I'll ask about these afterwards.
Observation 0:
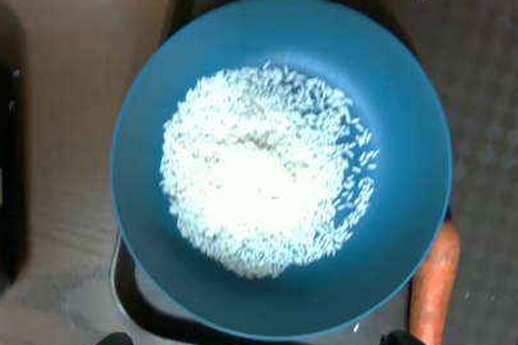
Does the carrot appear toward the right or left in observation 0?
right
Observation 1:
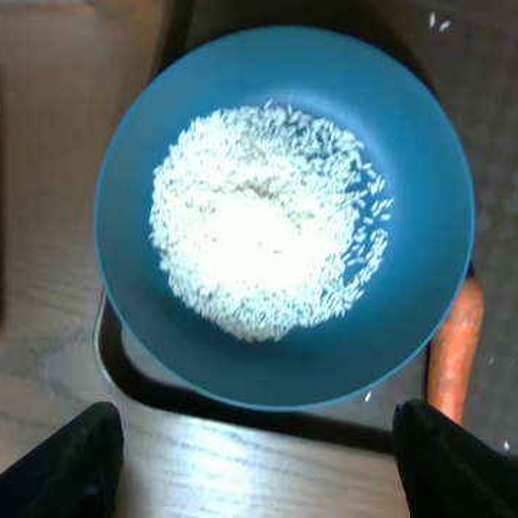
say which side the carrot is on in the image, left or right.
right
